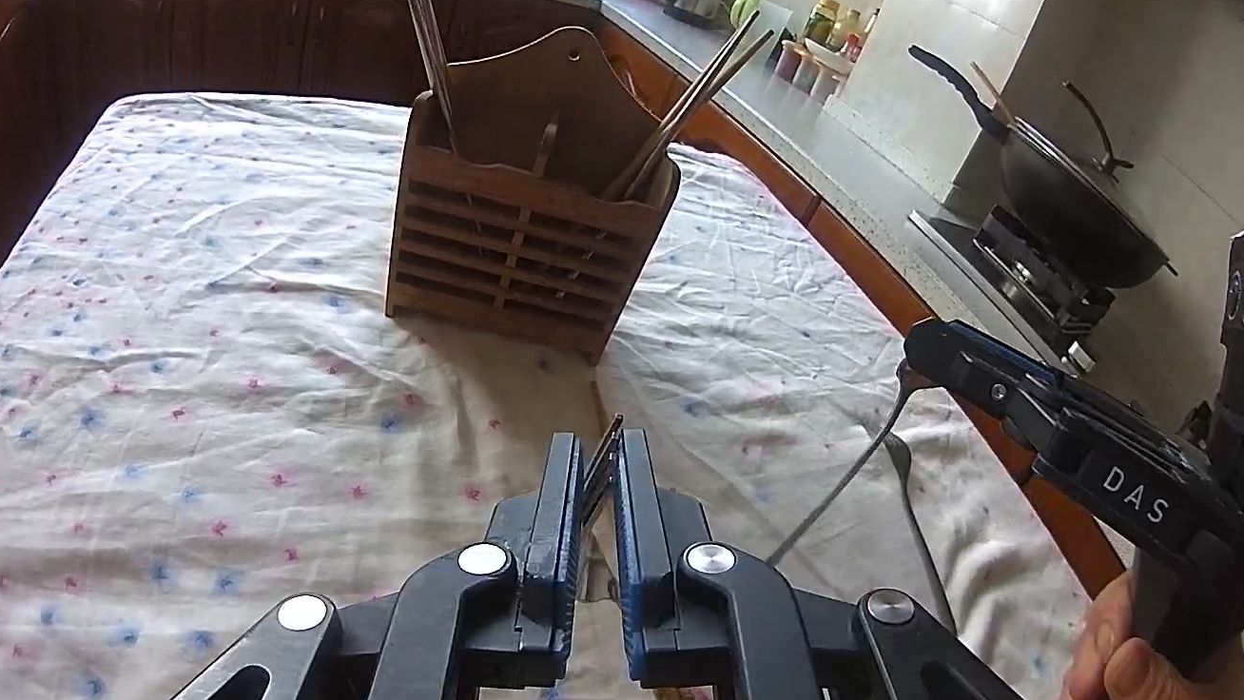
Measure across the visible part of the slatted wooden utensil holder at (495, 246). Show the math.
Actual size ≈ 18.9 cm
Opposite edges: (502, 334), (571, 30)
Size in the image = sqrt((571 - 502)^2 + (334 - 30)^2) = 312 px
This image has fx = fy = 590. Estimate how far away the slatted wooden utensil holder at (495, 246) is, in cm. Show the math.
Depth = focal length * actual size / size in the image = 590 * 18.9 / 312 = 35.7 cm
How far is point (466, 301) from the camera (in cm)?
35.1
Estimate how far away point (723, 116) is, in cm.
95.1
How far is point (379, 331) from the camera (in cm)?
34.0
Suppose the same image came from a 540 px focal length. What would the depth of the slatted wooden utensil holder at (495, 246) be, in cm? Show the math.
Depth = focal length * actual size / size in the image = 540 * 18.9 / 312 = 32.7 cm
